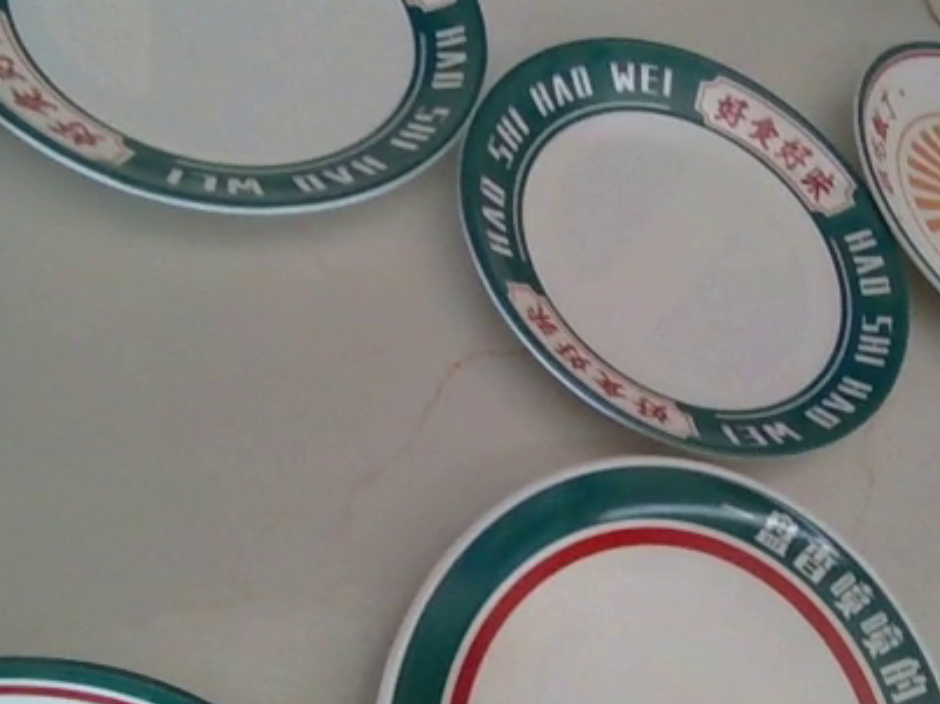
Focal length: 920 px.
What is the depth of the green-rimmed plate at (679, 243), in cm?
32.6
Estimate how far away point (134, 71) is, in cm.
29.2
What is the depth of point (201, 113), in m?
0.294
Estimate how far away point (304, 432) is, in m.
0.266
